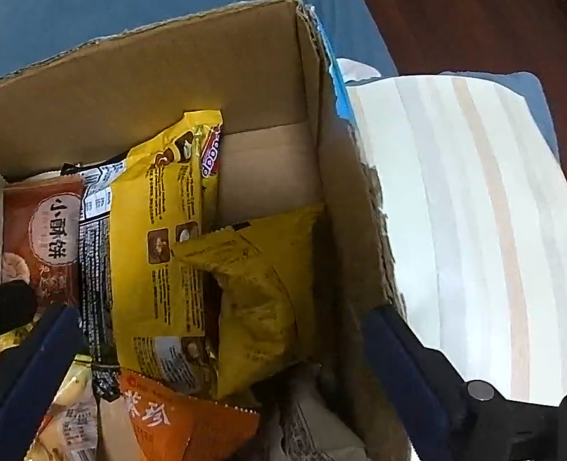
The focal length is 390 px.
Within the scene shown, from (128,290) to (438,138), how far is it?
8.19 inches

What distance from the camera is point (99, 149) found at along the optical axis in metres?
0.227

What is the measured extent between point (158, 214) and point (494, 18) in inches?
61.57

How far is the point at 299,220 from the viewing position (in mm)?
191

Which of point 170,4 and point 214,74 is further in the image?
point 170,4

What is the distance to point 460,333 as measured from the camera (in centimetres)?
20.6

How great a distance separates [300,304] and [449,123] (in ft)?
0.529

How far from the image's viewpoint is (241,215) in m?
0.232

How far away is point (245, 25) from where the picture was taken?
0.482ft

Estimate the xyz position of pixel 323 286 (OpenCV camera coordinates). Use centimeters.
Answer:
(2.0, 2.7, 18.8)

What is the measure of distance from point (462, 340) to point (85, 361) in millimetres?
215

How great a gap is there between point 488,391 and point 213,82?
0.575 feet

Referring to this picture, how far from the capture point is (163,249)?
0.189 metres

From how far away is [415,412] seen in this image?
0.273 ft

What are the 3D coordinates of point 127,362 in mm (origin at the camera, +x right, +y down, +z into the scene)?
(-81, 72, 188)

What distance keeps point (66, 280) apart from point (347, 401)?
16.7 cm

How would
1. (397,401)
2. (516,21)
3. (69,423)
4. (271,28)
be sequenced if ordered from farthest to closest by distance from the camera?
(516,21), (69,423), (271,28), (397,401)

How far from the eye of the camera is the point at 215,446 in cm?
16.2

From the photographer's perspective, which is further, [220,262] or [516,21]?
[516,21]

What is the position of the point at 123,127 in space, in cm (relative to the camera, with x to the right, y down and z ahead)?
(-9.2, -6.0, 20.7)

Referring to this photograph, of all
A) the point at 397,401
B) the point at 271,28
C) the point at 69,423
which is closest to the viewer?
the point at 397,401

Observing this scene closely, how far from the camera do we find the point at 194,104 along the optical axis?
0.199m

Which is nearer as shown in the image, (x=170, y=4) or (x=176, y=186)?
(x=176, y=186)
